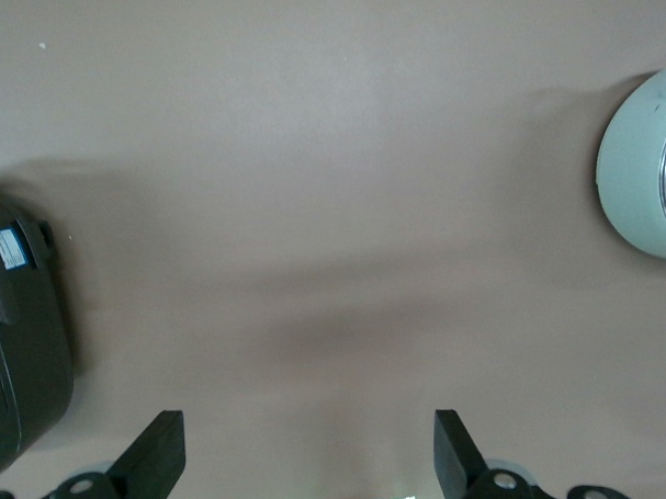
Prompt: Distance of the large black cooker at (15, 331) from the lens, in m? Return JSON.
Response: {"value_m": 0.484}

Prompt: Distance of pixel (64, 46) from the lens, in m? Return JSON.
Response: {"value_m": 0.537}

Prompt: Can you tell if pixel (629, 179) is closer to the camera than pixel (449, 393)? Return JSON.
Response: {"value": true}

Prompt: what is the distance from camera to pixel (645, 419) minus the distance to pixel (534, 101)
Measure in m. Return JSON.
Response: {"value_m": 0.083}

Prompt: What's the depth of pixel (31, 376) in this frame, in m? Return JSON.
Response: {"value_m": 0.504}

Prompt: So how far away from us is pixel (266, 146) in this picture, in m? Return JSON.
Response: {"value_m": 0.557}

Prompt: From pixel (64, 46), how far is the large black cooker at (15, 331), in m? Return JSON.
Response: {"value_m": 0.354}

